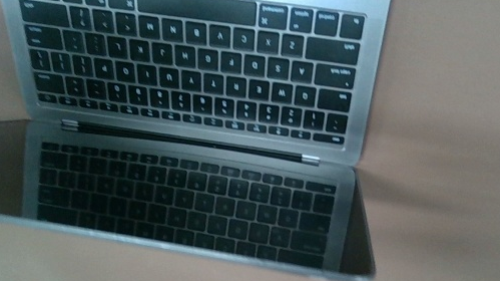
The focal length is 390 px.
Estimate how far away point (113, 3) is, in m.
0.299
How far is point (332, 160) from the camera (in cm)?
33.6
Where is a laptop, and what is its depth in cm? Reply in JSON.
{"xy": [196, 89], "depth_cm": 32.1}
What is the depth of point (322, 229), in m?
0.207
